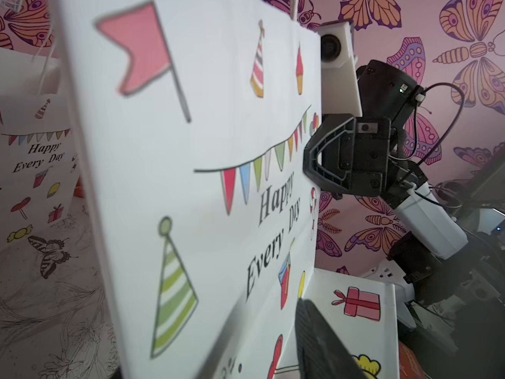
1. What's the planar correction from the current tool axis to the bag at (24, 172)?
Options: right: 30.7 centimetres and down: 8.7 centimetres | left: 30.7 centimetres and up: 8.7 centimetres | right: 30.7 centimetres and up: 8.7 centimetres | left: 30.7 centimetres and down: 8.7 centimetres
left: 30.7 centimetres and down: 8.7 centimetres
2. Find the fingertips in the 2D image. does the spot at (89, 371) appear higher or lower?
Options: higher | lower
lower
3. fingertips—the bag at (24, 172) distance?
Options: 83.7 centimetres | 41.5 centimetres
41.5 centimetres
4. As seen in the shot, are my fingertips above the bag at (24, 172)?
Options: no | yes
no
